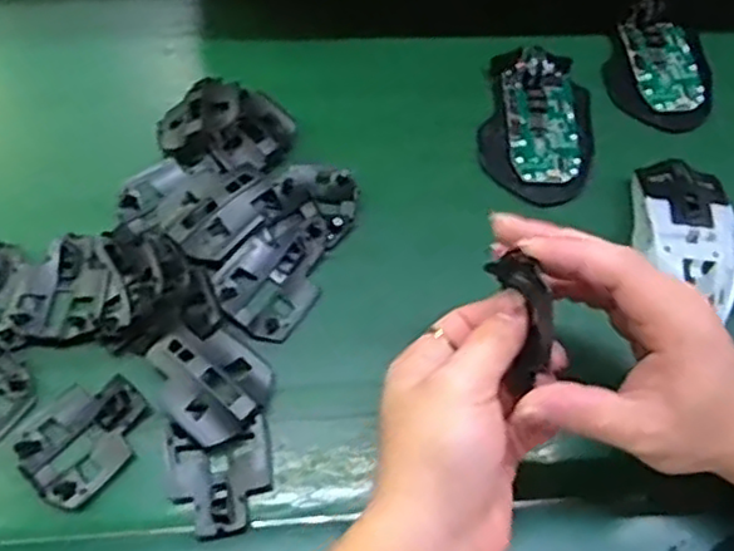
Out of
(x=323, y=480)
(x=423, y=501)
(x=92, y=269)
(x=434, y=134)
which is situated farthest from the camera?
(x=434, y=134)

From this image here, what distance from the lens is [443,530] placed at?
12.93 inches

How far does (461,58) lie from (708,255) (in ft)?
0.746

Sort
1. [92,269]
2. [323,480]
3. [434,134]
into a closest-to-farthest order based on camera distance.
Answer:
[323,480], [92,269], [434,134]

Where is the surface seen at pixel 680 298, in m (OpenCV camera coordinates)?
(0.137, 0.010, 0.341)

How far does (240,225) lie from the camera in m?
0.475

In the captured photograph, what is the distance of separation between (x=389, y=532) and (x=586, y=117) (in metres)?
0.320

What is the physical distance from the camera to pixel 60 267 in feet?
1.566

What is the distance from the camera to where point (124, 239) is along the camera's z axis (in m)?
0.470

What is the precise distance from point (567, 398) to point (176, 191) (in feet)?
0.882

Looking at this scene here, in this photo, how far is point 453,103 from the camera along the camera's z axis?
21.27 inches

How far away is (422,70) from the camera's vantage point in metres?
0.566

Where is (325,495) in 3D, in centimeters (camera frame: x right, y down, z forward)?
(-2.1, 11.4, 42.5)

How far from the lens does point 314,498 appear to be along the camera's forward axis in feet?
1.392

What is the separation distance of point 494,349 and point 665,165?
0.217 metres

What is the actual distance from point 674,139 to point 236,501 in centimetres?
35.0

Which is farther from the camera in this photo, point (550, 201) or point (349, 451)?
point (550, 201)

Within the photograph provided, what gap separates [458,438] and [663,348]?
0.097 metres

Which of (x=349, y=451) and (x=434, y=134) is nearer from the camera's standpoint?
(x=349, y=451)

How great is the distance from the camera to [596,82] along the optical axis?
1.751 ft

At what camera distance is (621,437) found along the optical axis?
35.2 centimetres

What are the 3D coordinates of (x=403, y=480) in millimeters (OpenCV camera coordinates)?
(15, 83, 328)
